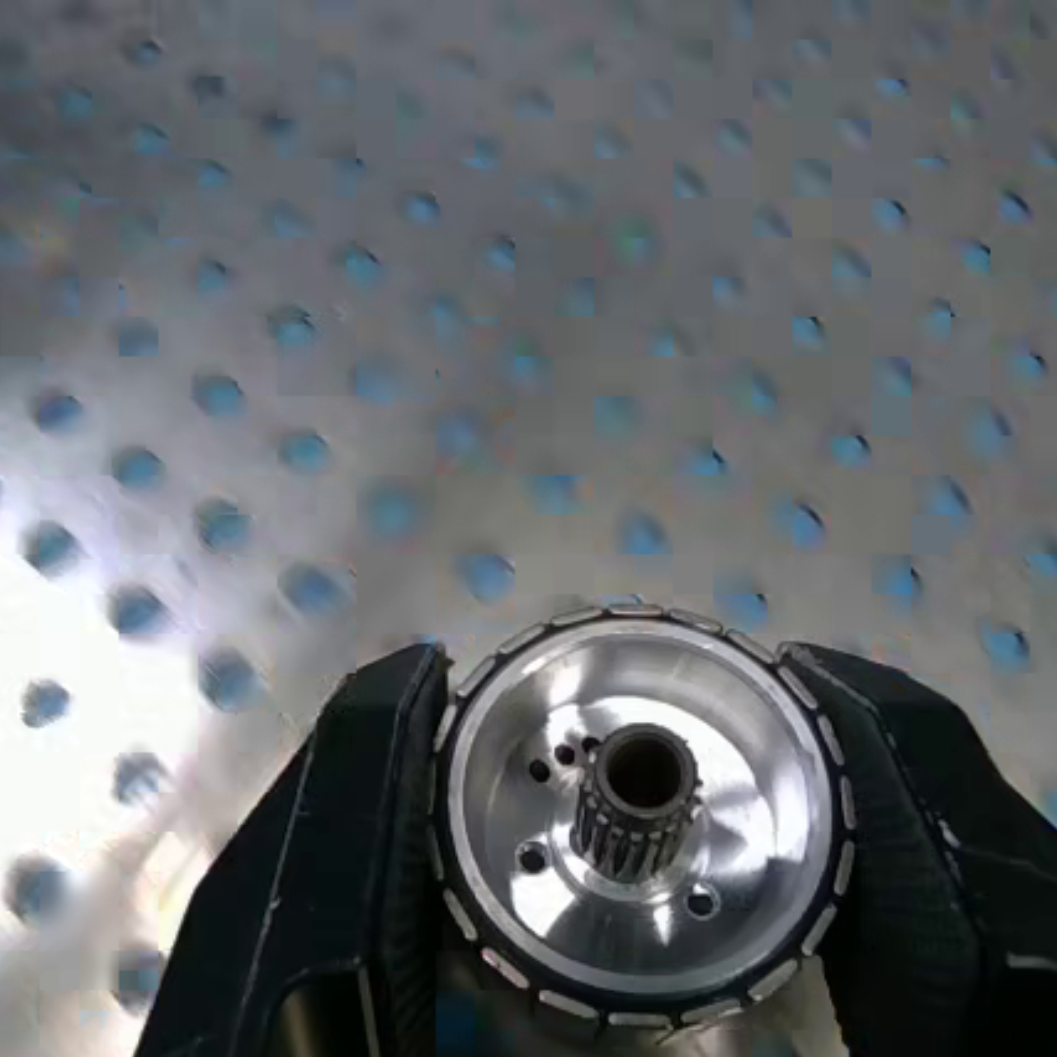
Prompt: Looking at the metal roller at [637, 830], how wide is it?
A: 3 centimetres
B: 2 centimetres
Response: A: 3 centimetres

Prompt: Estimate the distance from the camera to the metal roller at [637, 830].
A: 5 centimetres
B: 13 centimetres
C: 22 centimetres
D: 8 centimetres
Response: D: 8 centimetres

